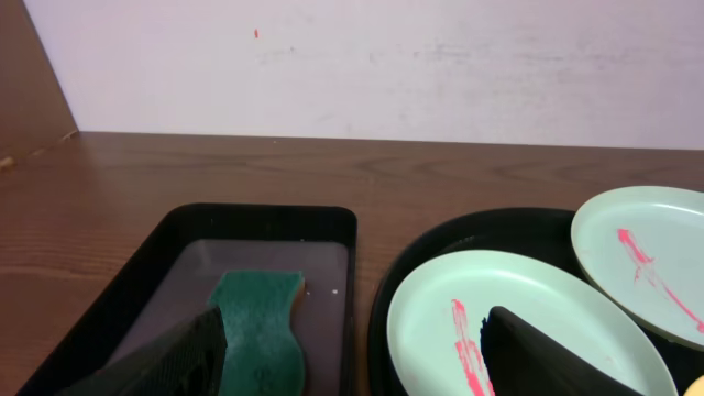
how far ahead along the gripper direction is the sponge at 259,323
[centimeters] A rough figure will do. 12 cm
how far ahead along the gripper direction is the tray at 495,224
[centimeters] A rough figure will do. 27 cm
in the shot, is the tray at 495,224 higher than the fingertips yes
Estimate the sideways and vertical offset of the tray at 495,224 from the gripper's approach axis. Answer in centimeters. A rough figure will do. 15 cm to the right; 13 cm down
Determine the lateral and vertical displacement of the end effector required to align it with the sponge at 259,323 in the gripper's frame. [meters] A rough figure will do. 0.07 m to the left; 0.12 m down
